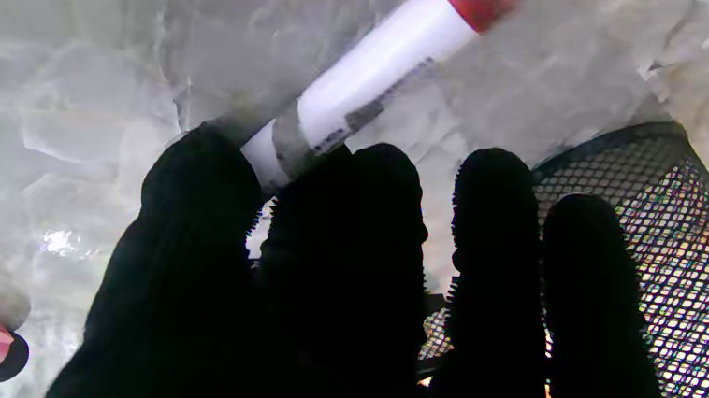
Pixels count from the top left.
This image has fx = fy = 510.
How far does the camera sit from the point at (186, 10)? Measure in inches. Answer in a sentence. Relative to the camera, the point at (186, 10) sits at a depth of 3.5 inches.
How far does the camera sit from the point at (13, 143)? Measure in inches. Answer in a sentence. Relative to the camera, the point at (13, 143) sits at a depth of 4.2 inches.
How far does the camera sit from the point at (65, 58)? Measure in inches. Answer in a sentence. Relative to the camera, the point at (65, 58) sits at a depth of 3.6 inches.
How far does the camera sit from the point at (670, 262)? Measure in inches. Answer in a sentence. Relative to the camera, the point at (670, 262) sits at a depth of 6.6 inches.
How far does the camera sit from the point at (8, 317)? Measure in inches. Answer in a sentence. Relative to the camera, the point at (8, 317) sits at a depth of 7.1 inches.
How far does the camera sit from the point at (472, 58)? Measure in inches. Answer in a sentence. Relative to the camera, the point at (472, 58) sits at a depth of 4.8 inches.
